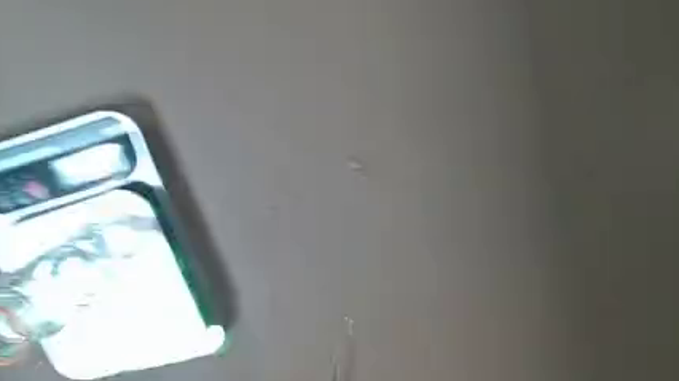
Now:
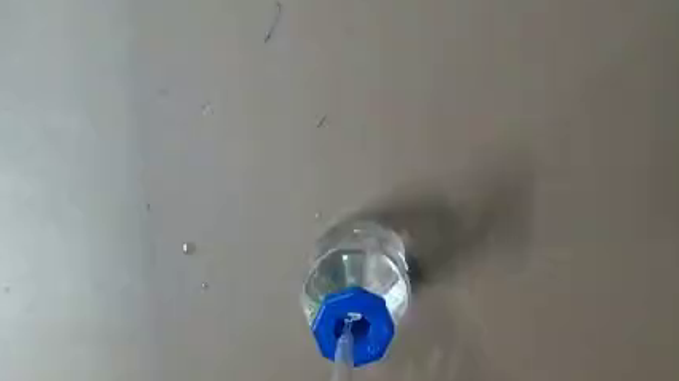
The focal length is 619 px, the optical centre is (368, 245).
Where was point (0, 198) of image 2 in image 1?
[435, 172]
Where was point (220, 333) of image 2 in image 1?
[622, 238]
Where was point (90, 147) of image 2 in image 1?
[503, 113]
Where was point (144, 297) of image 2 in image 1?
[556, 223]
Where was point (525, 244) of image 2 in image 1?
out of view
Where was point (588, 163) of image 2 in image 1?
out of view
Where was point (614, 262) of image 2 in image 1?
out of view
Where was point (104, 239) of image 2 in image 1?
[520, 184]
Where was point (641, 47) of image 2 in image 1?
out of view
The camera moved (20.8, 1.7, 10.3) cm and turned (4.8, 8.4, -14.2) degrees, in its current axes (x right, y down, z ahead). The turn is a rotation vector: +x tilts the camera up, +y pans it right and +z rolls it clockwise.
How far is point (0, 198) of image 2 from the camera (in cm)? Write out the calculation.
Match in image 1: (435, 172)
Lens distortion: small
Without the rotation = (435, 172) rotated by (-4.8, -8.4, 14.2) degrees = (354, 231)
Parallax in x = 354 − 0 = 354 px
Pixels from centre = 354 − 368 = -14 px
Depth = (focal length × move right − pixels from centre × move ahead) ÷ parallax = (619 × 20.8 − (-14) × 10.3) ÷ 354 = (12875.2 − (-144.2)) ÷ 354 = 13019.4 ÷ 354 = 36.8 cm
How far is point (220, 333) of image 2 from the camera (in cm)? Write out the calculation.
Match in image 1: (622, 238)
Lens distortion: small
Without the rotation = (622, 238) rotated by (-4.8, -8.4, 14.2) degrees = (511, 338)
Parallax in x = 511 − 220 = 291 px
Pixels from centre = 511 − 368 = 143 px
Depth = (focal length × move right − pixels from centre × move ahead) ÷ parallax = (619 × 20.8 − 143 × 10.3) ÷ 291 = (12875.2 − 1472.9) ÷ 291 = 11402.3 ÷ 291 = 39.2 cm
